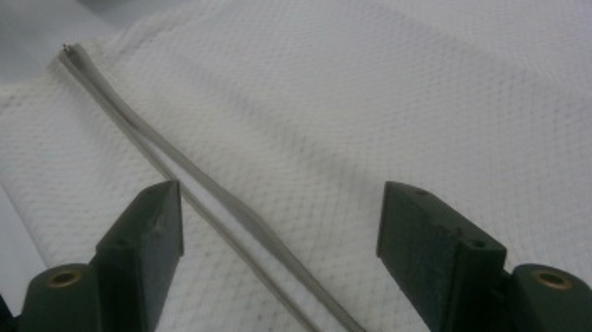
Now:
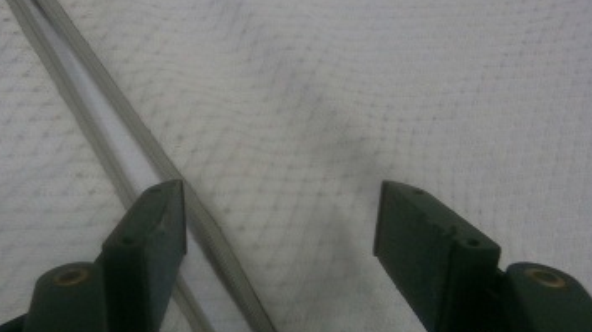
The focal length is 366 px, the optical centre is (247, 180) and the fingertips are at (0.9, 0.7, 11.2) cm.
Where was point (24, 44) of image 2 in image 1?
[128, 142]
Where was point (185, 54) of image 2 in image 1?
[219, 131]
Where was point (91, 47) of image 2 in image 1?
[164, 138]
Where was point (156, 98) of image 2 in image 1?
[208, 155]
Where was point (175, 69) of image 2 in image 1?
[215, 140]
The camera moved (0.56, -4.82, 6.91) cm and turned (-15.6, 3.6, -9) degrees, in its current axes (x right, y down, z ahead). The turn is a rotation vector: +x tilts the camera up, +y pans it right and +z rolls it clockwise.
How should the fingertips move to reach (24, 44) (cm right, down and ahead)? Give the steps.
Same point in image 1: (128, 142)
Lens distortion: small
Corrected for the turn = (128, 142) rotated by (15.6, -3.6, 9) degrees = (108, 11)
Shift in x = 108 - 24 = 84 px
Pixels from centre = 108 - 247 = -139 px
Depth = (focal length * move right - pixels from centre * move ahead) / shift = (366 * 0.56 - (-139) * 6.91) / 84 = (204.96 - (-960.49)) / 84 = 1165.45 / 84 = 13.9 cm
Right of the camera = (x - centre x) * depth / focal length = (24 - 247) * 13.9 / 366 = -8.5 cm
Down from the camera = (y - centre y) * depth / focal length = (44 - 180) * 13.9 / 366 = -5.2 cm
Offset = (right, down, depth) - fingertips = (-8.5, -5.2, 13.9) - (0.9, 0.7, 11.2) = (-9.4, -5.9, 2.7) cm
Would closing now pinch that exact spot? no
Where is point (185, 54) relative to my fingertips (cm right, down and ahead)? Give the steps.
Same point in image 1: (219, 131)
Lens distortion: small
Corrected for the turn = (219, 131) rotated by (15.6, -3.6, 9) degrees = (210, 16)
Shift in y = 16 - 54 = -38 px
Pixels from centre = 16 - 180 = -164 px
Depth = (focal length * move down - pixels from centre * move ahead) / shift = (366 * (-4.82) - (-164) * 6.91) / (-38) = (-1764.12 - (-1133.24)) / (-38) = -630.88 / (-38) = 16.6 cm
Right of the camera = (x - centre x) * depth / focal length = (185 - 247) * 16.6 / 366 = -2.8 cm
Down from the camera = (y - centre y) * depth / focal length = (54 - 180) * 16.6 / 366 = -5.7 cm
Offset = (right, down, depth) - fingertips = (-2.8, -5.7, 16.6) - (0.9, 0.7, 11.2) = (-3.7, -6.4, 5.4) cm
Would closing now pinch that exact spot? no
